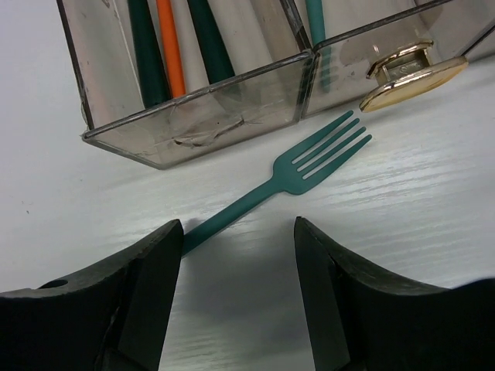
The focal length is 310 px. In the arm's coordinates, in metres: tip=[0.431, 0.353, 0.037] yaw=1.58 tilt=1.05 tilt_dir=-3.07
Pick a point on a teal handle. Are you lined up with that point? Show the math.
Teal handle: at (220, 220)
Spot straight below the gripper: (240, 227)
Error right in the picture ~ -0.009 m
Error up in the picture ~ 0.004 m
Picture right, in the arm's axes = (cos(yaw), sin(yaw)) = (cos(1.58), sin(1.58)) = (-0.009, 1.000)
Picture up, in the arm's axes = (-sin(yaw), cos(yaw)) = (-1.000, -0.009)
Move = error right * picture right + error up * picture up = -0.009 * (-0.009, 1.000) + 0.004 * (-1.000, -0.009) = (-0.004, -0.009) m
Goal = tip + move = (0.431, 0.353) + (-0.004, -0.009) = (0.427, 0.344) m
Length of the move = sqrt((-0.004)**2 + (-0.009)**2) = 0.010 m
Lined up (within 0.02 m)? 0.010 < 0.02, so yes
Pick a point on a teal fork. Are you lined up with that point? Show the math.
Teal fork: at (289, 178)
Spot straight below the gripper: (240, 227)
Error right in the picture ~ 0.026 m
Error up in the picture ~ 0.025 m
Picture right, in the arm's axes = (cos(yaw), sin(yaw)) = (cos(1.58), sin(1.58)) = (-0.009, 1.000)
Picture up, in the arm's axes = (-sin(yaw), cos(yaw)) = (-1.000, -0.009)
Move = error right * picture right + error up * picture up = 0.026 * (-0.009, 1.000) + 0.025 * (-1.000, -0.009) = (-0.025, 0.026) m
Goal = tip + move = (0.431, 0.353) + (-0.025, 0.026) = (0.406, 0.379) m
Length of the move = sqrt((-0.025)**2 + 0.026**2) = 0.036 m
Lined up (within 0.02 m)? 0.036 >= 0.02, so no
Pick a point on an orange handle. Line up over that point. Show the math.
Orange handle: at (165, 15)
Spot straight below the gripper: (240, 227)
Error right in the picture ~ -0.037 m
Error up in the picture ~ 0.114 m
Picture right, in the arm's axes = (cos(yaw), sin(yaw)) = (cos(1.58), sin(1.58)) = (-0.009, 1.000)
Picture up, in the arm's axes = (-sin(yaw), cos(yaw)) = (-1.000, -0.009)
Move = error right * picture right + error up * picture up = -0.037 * (-0.009, 1.000) + 0.114 * (-1.000, -0.009) = (-0.114, -0.038) m
Goal = tip + move = (0.431, 0.353) + (-0.114, -0.038) = (0.317, 0.315) m
Length of the move = sqrt((-0.114)**2 + (-0.038)**2) = 0.120 m
Lined up to begin with (within 0.02 m)? 0.120 >= 0.02, so no
